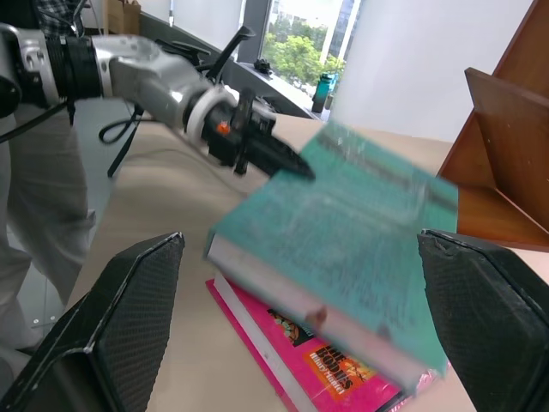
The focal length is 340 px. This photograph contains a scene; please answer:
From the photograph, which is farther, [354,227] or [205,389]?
[354,227]

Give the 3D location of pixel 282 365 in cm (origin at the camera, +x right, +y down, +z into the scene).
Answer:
(0.8, 9.9, 21.2)

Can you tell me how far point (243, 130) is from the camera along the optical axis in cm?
29.9

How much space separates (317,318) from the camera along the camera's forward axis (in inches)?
8.42

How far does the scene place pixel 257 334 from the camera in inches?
9.04

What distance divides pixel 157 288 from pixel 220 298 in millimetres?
189

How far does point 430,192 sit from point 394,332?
0.592ft

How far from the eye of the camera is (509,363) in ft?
0.210

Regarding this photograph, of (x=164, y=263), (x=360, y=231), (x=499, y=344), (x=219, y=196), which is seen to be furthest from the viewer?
(x=219, y=196)

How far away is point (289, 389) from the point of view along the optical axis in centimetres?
20.9

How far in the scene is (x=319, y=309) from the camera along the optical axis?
21.2 centimetres

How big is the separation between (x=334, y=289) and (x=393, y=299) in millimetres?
40

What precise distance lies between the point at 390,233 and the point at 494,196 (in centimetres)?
37.1

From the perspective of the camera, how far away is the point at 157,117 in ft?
1.055

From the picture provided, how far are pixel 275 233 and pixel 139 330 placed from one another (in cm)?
17.5

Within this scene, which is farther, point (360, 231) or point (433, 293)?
point (360, 231)

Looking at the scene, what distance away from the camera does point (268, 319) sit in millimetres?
233

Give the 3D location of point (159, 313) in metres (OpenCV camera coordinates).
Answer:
(-0.026, 0.025, 0.080)

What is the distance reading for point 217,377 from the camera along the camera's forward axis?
210mm

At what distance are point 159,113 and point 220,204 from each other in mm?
111

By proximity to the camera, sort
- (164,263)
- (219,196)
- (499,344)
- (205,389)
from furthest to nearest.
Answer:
(219,196) → (205,389) → (164,263) → (499,344)

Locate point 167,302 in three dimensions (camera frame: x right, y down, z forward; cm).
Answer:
(-2.6, 2.5, 8.7)
